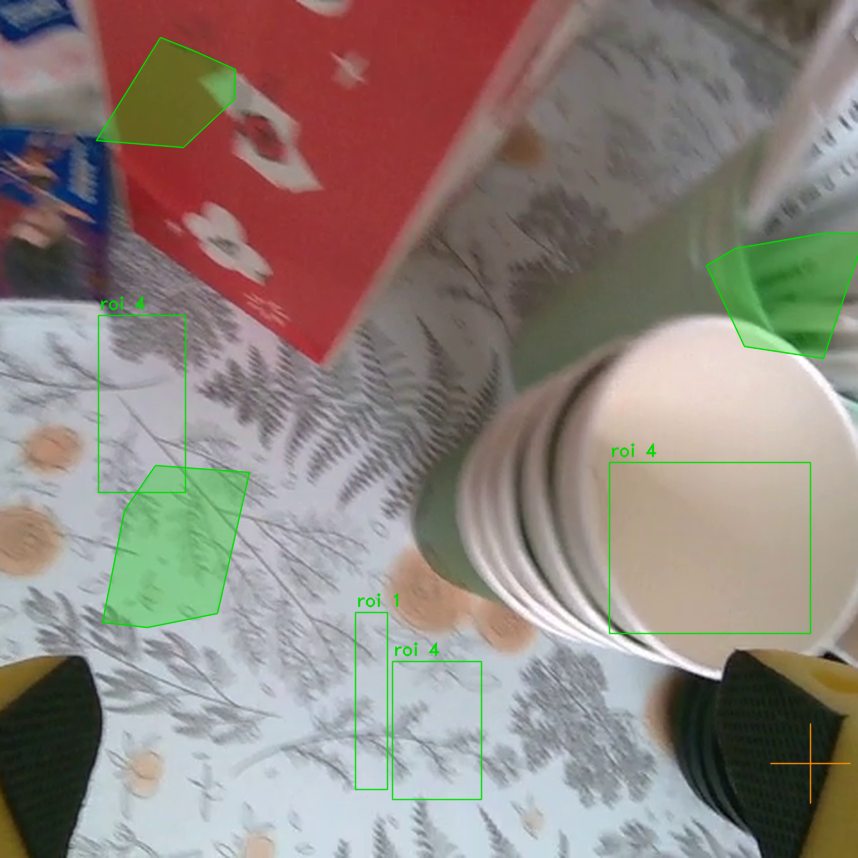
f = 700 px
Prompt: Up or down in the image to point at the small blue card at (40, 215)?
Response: up

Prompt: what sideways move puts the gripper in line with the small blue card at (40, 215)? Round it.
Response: left: 0.14 meters

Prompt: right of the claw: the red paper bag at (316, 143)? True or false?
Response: false

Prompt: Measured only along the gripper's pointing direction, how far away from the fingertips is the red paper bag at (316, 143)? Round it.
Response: 0.13 meters

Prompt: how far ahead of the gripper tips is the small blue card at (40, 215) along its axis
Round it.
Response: 0.22 meters

